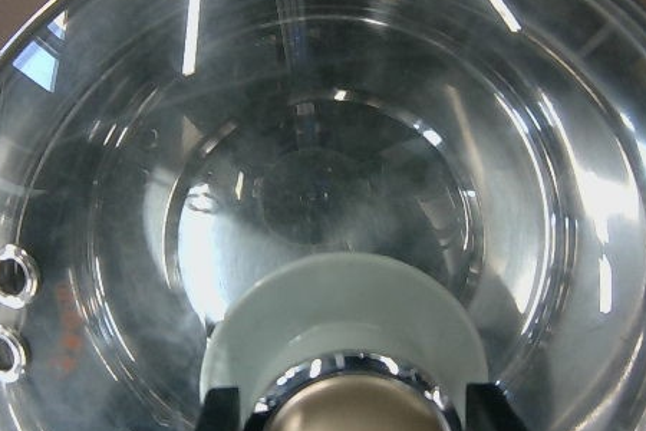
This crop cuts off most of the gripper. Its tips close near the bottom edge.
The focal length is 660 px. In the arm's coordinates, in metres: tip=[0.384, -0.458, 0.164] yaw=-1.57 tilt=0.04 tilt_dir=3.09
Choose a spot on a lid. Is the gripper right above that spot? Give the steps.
Lid: pixel (102, 153)
Where the gripper would land: (352, 419)
Offset right in the picture ≈ -0.077 m
Offset up in the picture ≈ 0.059 m
Picture right, in the arm's axes = (cos(yaw), sin(yaw)) = (cos(-1.57), sin(-1.57)) = (0.001, -1.000)
Picture up, in the arm's axes = (-sin(yaw), cos(yaw)) = (1.000, 0.001)
Move = offset right × picture right + offset up × picture up = -0.077 × (0.001, -1.000) + 0.059 × (1.000, 0.001) = (0.059, 0.077) m
New position = tip + move = (0.384, -0.458) + (0.059, 0.077) = (0.443, -0.381) m
Distance to move = √(0.059² + 0.077²) = 0.097 m
Lined up (within 0.02 m)? 0.097 ≥ 0.02, so no
